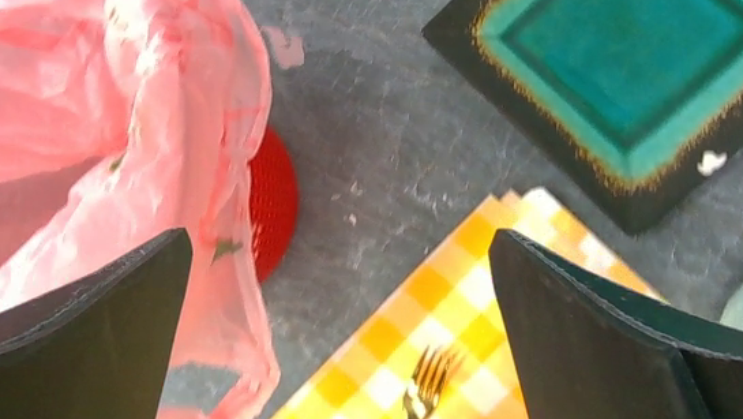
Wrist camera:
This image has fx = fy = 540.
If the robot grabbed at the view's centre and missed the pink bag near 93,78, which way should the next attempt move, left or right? left
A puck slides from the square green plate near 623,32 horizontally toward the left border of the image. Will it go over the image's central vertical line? yes
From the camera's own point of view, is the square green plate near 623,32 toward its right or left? right
